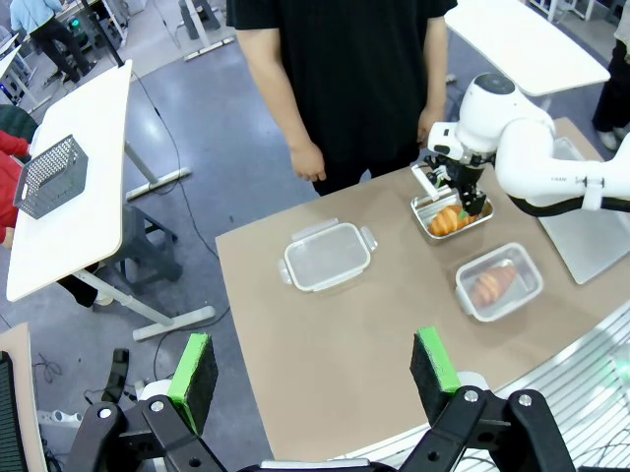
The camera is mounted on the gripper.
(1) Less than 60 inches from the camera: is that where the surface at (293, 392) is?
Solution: yes
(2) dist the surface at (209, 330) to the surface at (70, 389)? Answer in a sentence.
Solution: It's about 40.5 inches.
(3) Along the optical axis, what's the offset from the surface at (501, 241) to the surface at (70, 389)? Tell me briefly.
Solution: 33.8 inches farther.
